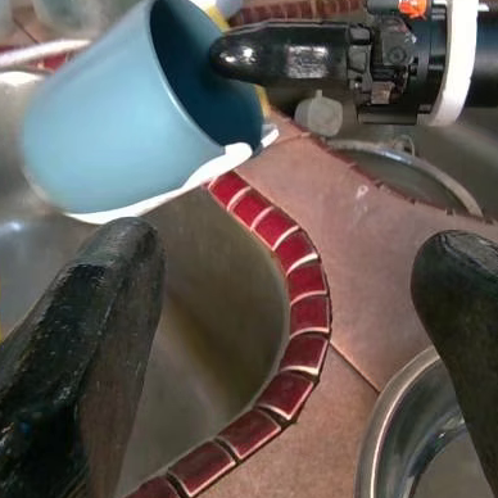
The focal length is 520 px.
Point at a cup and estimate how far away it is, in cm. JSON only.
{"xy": [117, 123], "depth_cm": 21.6}
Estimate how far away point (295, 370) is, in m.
0.201
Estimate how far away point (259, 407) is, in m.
0.187
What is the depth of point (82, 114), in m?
0.225
